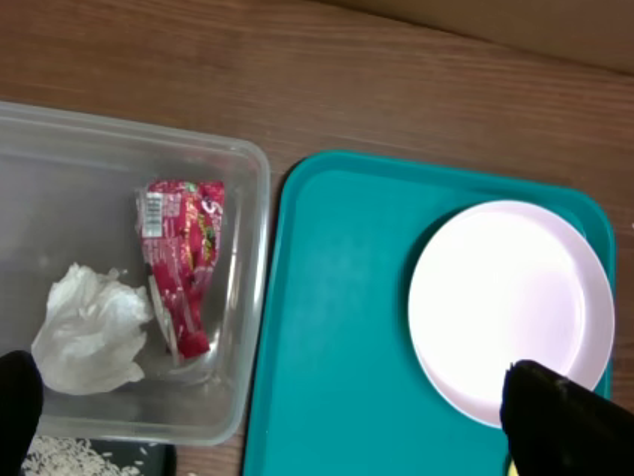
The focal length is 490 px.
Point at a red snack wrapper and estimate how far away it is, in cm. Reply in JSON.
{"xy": [180, 205], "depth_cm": 37.4}
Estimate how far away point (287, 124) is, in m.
0.426
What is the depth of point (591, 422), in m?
0.070
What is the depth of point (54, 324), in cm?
33.9
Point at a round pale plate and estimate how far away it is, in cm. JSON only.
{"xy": [509, 294], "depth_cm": 42.7}
